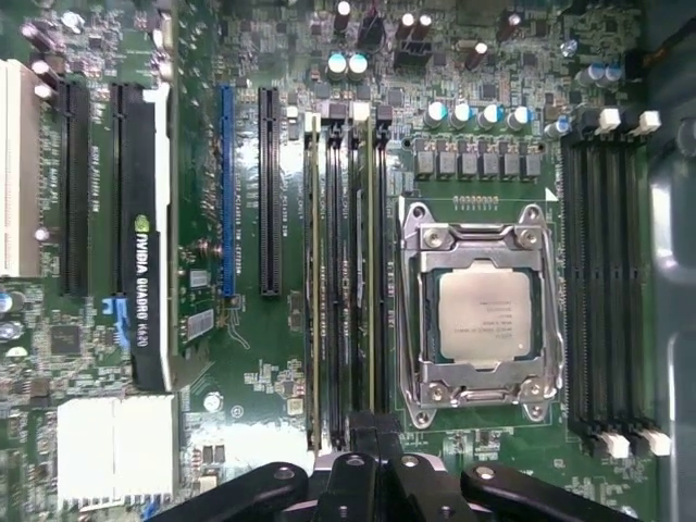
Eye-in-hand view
The depth of the graphics card at (148, 295) is twelve centimetres.
The range from the camera to the surface at (343, 413) is nineteen centimetres.
The distance from the camera to the surface at (376, 121) is eighteen centimetres.
Looking through the camera, the processor at (481, 315) is about nineteen centimetres away.
